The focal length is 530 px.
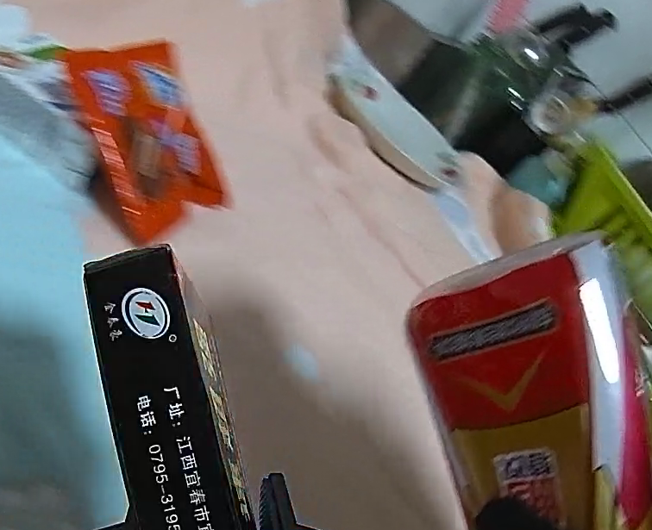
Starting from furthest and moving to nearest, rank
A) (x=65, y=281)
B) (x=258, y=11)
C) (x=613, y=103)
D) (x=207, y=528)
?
(x=613, y=103), (x=258, y=11), (x=65, y=281), (x=207, y=528)

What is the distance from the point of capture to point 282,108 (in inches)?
17.99

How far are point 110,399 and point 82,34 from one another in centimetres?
37.2

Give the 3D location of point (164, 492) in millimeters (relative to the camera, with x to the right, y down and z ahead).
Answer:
(-25, 36, 76)

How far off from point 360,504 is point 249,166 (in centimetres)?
24.3

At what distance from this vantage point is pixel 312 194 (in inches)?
15.95

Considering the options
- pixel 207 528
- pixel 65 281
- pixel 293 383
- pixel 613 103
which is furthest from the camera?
pixel 613 103

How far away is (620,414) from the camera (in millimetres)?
112

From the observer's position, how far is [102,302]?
0.087 metres

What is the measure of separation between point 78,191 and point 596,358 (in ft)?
0.863

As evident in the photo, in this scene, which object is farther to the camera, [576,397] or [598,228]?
[598,228]

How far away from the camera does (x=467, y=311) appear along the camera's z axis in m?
0.127

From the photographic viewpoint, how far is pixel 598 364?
0.112 m

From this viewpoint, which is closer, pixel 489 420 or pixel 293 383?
pixel 489 420

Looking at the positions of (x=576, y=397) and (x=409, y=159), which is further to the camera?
(x=409, y=159)

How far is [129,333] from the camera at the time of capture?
86 millimetres

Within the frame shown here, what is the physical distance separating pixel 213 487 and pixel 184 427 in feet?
0.036

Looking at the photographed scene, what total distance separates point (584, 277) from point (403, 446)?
0.208 m

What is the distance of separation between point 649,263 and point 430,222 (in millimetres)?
262

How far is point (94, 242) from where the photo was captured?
25.6 centimetres

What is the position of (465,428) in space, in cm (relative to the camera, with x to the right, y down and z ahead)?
(3.7, 4.0, 12.9)

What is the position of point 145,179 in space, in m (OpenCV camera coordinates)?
(-0.093, -0.047, 0.268)

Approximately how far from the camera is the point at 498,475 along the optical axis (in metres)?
0.123
